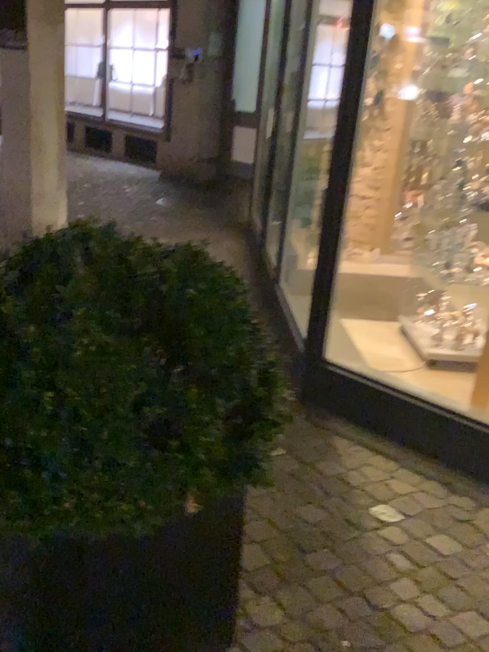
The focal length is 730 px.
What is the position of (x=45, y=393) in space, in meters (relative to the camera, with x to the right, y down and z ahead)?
(-0.34, 0.12, 1.23)

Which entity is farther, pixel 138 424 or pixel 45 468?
pixel 138 424

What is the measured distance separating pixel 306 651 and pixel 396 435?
1.21 meters

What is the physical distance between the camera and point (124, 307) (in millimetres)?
1433

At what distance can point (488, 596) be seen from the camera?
2.07 m

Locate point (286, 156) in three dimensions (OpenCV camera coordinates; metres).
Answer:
(0.23, -0.94, 4.10)

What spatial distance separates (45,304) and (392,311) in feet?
11.3

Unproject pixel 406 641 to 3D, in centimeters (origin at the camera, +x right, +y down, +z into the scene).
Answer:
(42, 81, 187)

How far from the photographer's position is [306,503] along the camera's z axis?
2.45m

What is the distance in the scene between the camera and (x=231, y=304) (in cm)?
151

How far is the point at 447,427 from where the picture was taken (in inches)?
108

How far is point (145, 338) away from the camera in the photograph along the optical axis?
4.54ft

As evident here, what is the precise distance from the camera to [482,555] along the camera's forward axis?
7.37 ft

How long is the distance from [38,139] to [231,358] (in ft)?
11.3

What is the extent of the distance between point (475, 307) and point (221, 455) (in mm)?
2989

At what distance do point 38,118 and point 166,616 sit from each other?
3.51 meters

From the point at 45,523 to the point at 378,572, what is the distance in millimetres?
1197

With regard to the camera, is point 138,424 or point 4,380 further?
point 138,424

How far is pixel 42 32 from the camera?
4.25 meters

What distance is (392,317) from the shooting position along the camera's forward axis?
450 centimetres
